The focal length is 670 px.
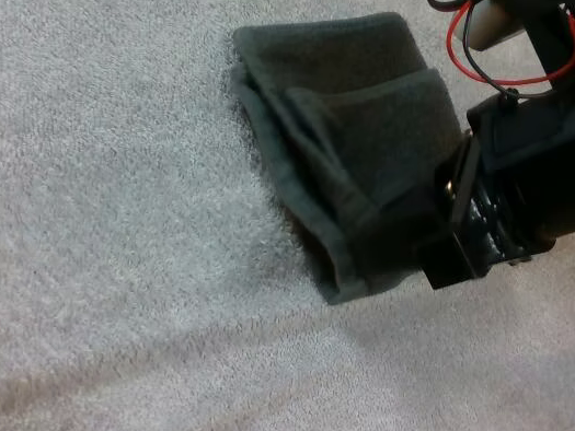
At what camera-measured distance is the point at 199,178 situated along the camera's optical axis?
13.82 inches

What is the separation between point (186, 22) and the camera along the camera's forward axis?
36.8 centimetres

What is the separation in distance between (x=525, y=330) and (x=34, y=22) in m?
0.341

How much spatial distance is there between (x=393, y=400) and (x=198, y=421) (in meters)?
0.115

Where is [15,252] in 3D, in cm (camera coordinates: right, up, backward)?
(-12.0, -1.6, -30.5)

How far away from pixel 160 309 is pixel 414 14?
0.845 feet

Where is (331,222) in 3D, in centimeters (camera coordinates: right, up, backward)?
(2.4, -0.4, -37.0)

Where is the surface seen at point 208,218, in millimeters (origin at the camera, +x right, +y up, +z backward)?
(-41, -1, -349)

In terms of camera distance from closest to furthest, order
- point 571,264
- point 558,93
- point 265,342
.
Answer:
point 558,93
point 265,342
point 571,264

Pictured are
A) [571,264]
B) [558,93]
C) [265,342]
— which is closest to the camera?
[558,93]

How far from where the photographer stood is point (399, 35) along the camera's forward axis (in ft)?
1.407

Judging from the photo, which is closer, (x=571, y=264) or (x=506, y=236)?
(x=506, y=236)

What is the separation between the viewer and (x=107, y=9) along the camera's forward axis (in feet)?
1.147

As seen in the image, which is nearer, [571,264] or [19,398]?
[19,398]

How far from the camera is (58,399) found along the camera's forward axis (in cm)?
29.9

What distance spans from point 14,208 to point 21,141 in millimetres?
31

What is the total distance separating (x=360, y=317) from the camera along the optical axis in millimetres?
378

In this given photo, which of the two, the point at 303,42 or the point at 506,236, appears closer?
the point at 506,236

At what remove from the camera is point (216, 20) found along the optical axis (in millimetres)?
376

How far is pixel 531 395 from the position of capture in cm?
42.4

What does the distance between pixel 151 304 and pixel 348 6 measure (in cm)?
22.1

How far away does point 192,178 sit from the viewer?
1.145 feet

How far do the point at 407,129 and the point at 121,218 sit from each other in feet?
0.605
